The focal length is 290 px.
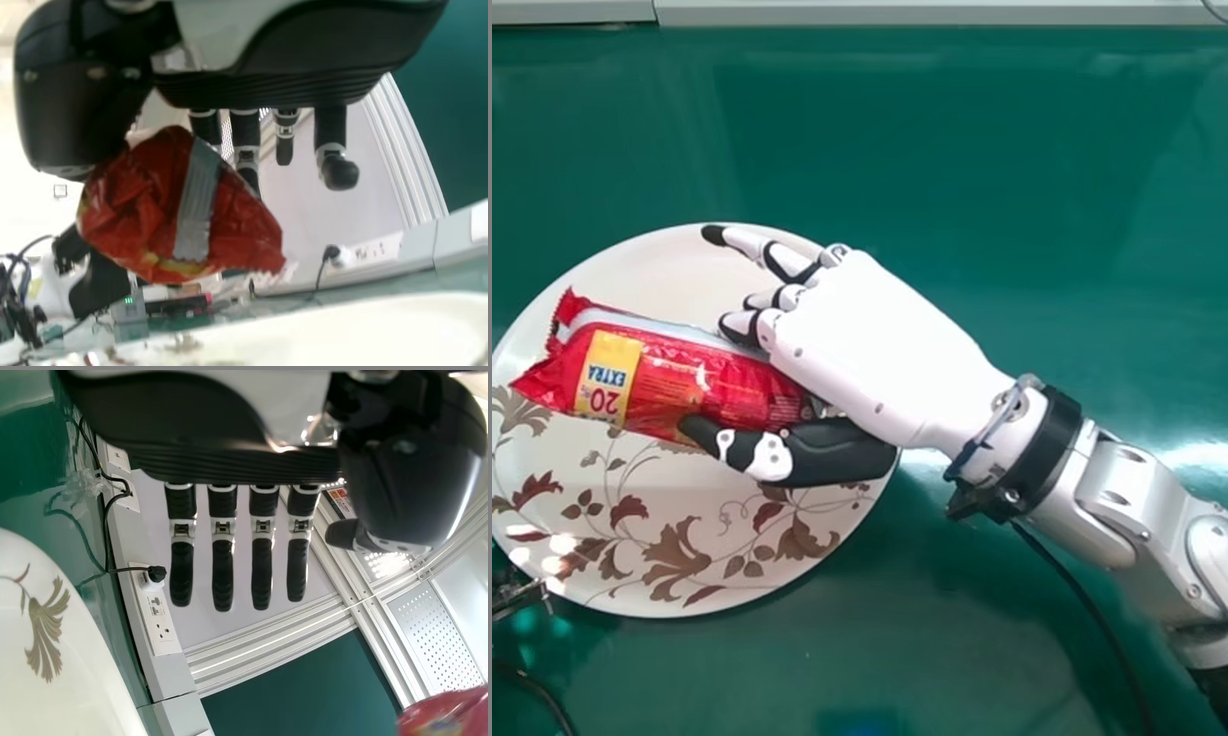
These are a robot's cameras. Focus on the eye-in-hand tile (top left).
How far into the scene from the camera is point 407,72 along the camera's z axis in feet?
2.116
